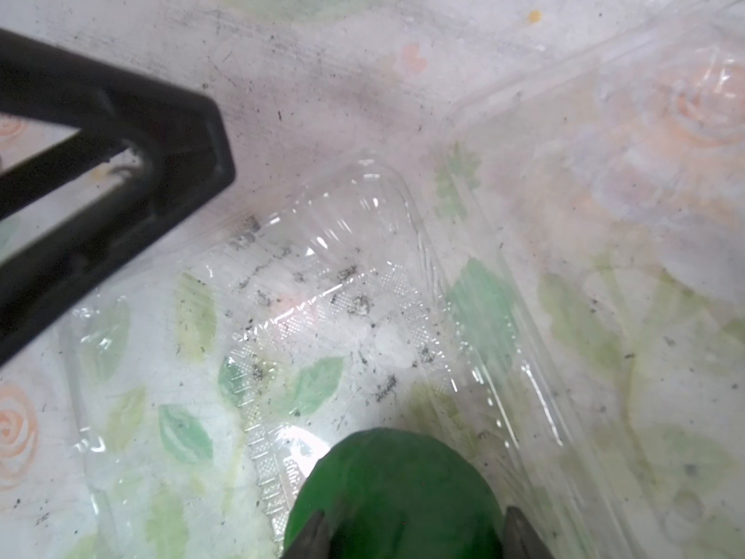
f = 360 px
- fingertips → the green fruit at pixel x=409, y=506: 0.009 metres.
